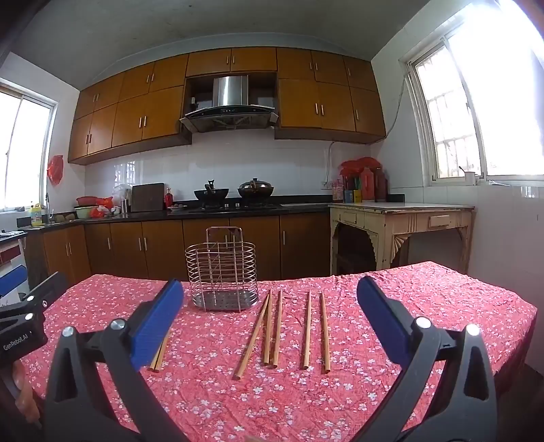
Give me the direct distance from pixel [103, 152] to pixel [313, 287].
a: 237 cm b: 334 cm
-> a
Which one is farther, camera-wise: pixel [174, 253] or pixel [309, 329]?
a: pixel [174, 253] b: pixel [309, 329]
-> a
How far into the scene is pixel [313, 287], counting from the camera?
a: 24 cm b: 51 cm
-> b
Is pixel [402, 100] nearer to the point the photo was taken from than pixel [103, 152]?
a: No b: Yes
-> b
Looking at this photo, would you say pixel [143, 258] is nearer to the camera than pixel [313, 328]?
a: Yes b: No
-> b
